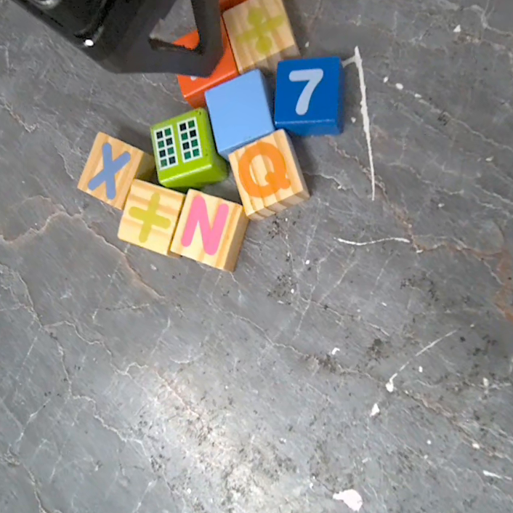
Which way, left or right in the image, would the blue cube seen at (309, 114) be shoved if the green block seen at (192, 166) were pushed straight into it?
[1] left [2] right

[2]

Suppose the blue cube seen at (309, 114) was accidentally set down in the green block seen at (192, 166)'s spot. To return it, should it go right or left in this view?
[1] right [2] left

[1]

